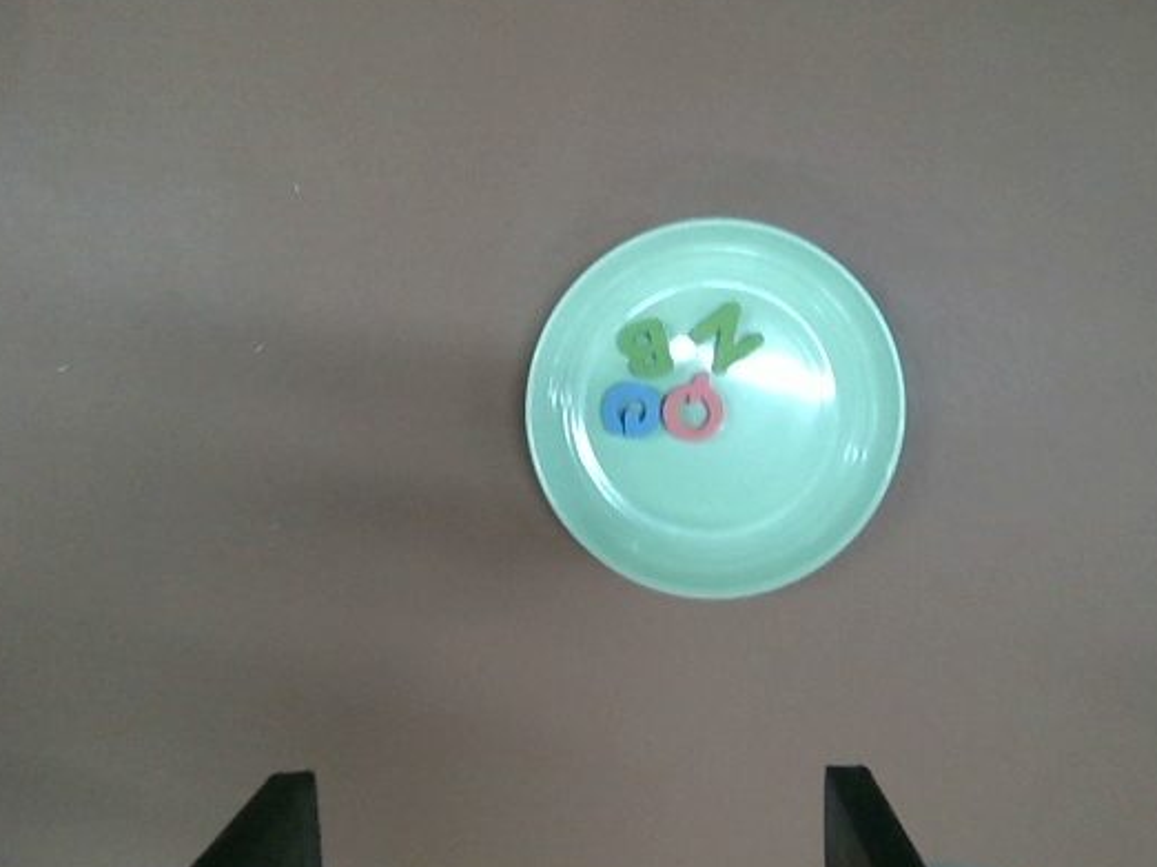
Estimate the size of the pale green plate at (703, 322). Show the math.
Physical size ≈ 19.9 cm
Edges: (714, 220), (714, 597)
Size in the image = 597 - 220 = 377 px
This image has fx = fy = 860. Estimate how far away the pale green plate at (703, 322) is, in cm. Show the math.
Distance from the camera = focal length · physical size / size in the image = 860 · 19.9 / 377 = 45.4 cm
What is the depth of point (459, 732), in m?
0.50
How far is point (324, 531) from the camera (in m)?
0.49
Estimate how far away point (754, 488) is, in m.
0.47
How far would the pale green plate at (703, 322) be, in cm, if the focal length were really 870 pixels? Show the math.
Distance from the camera = focal length · physical size / size in the image = 870 · 19.9 / 377 = 45.9 cm
